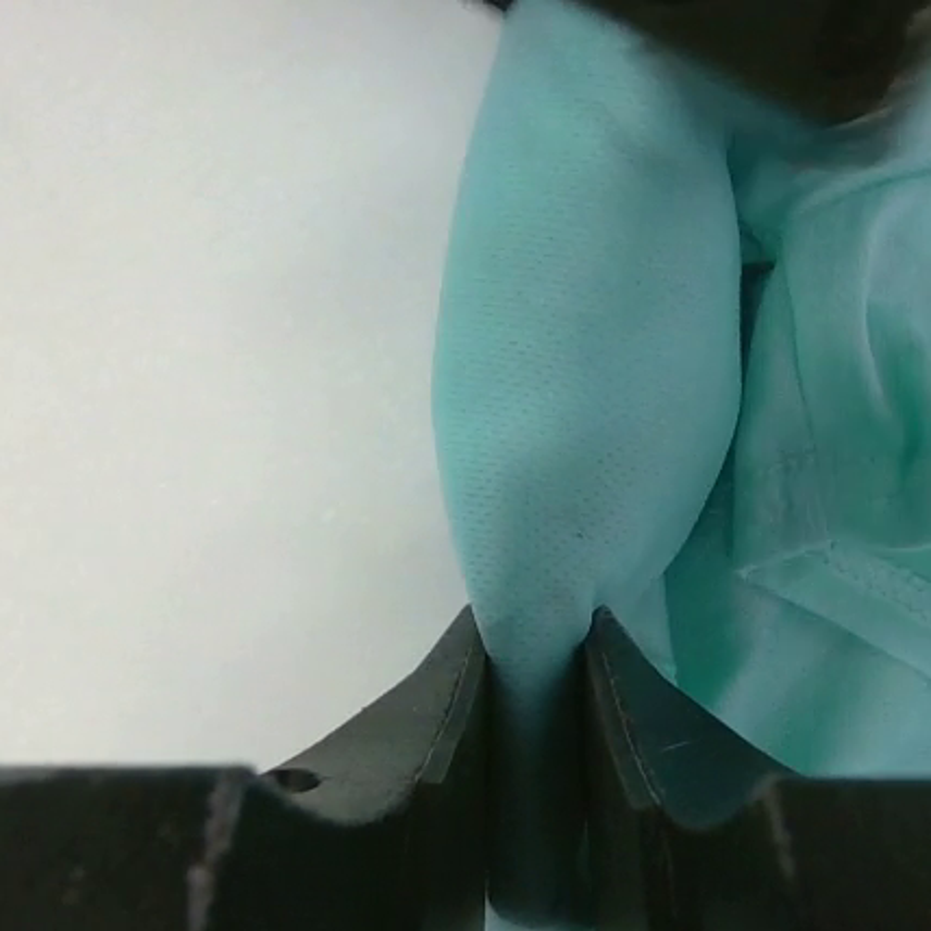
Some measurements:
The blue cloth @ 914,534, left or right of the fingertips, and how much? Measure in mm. Best guess: 64 millimetres to the right.
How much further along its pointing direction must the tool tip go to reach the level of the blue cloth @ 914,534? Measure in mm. About 8 millimetres.
